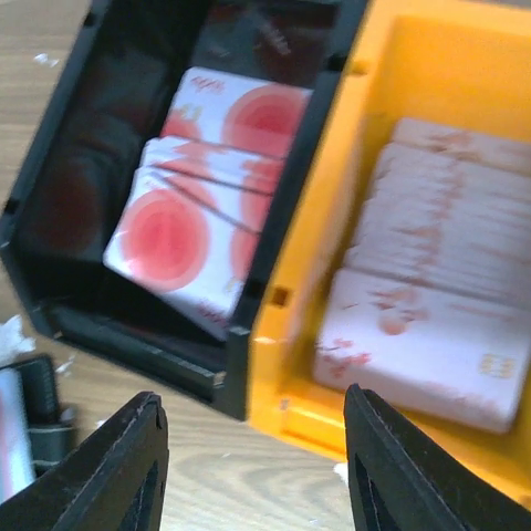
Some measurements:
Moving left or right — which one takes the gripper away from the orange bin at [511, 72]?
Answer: left
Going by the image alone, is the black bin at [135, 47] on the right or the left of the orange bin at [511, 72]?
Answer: left
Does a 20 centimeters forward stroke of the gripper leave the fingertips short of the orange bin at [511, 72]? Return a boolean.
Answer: False
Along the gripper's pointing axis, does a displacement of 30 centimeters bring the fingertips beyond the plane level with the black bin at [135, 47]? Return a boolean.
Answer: True
